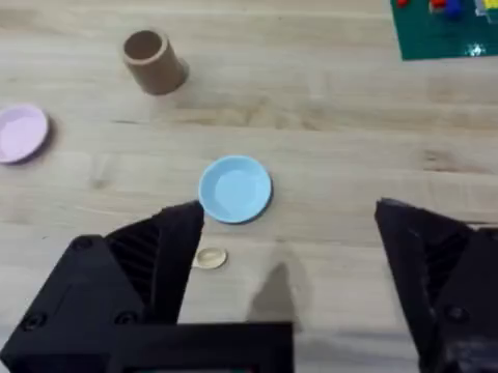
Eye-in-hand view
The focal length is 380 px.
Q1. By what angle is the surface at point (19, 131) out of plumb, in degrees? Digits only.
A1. 85

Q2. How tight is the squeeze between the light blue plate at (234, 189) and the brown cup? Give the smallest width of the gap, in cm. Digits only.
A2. 11.7

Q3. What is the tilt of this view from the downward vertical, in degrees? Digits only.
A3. 23

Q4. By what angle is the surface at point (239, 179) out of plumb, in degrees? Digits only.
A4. 86

